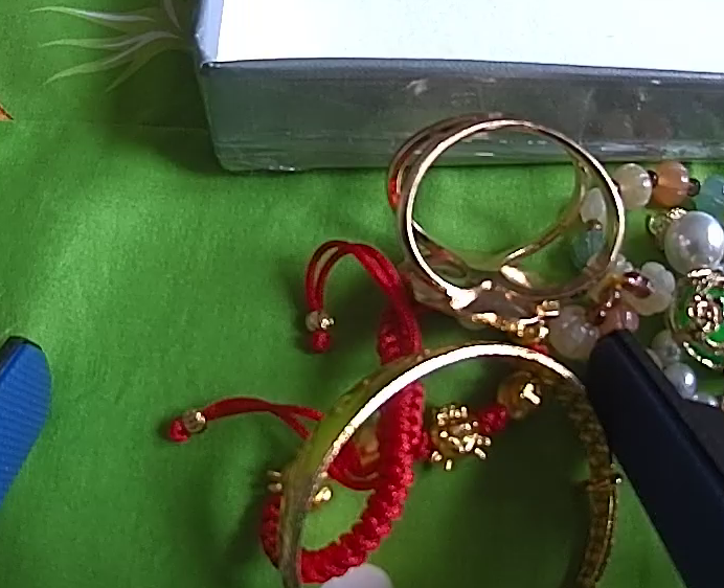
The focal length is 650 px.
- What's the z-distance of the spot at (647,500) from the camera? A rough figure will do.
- 9 centimetres.
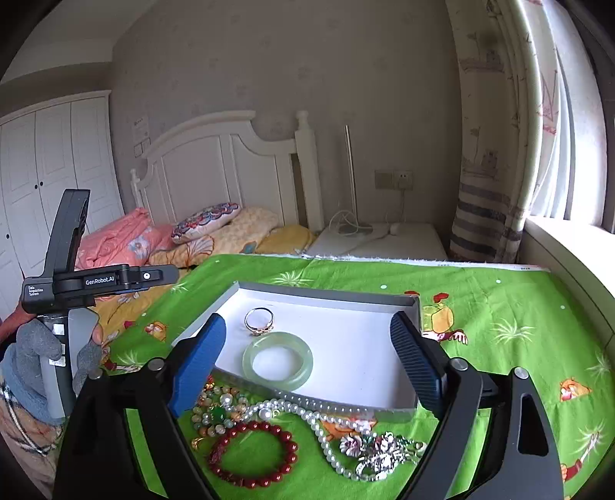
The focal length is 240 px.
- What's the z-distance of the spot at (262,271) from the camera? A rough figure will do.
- 48 centimetres.
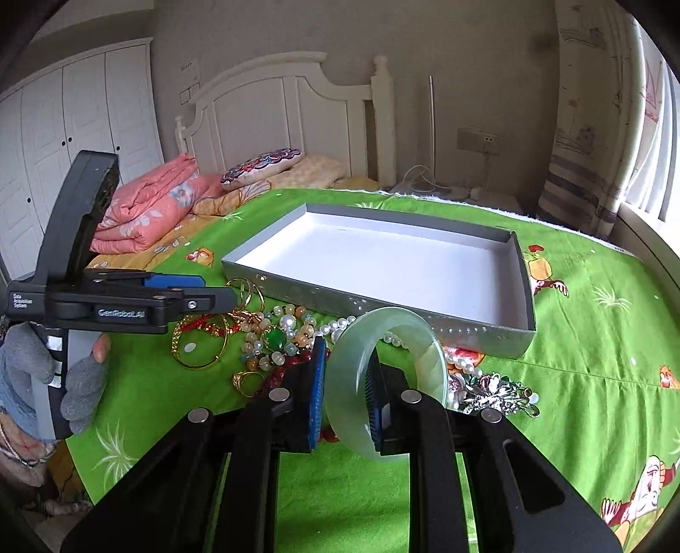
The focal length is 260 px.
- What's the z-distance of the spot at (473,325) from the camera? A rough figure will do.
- 16 centimetres.
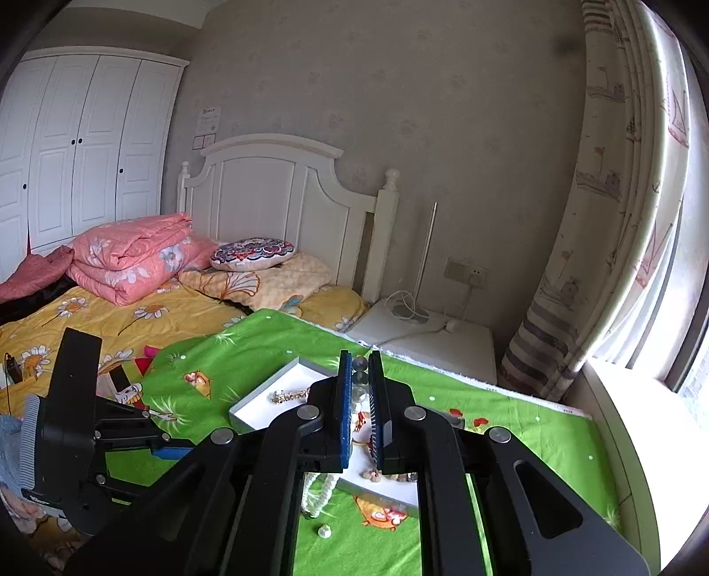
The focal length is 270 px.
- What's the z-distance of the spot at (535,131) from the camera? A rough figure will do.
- 78 centimetres.
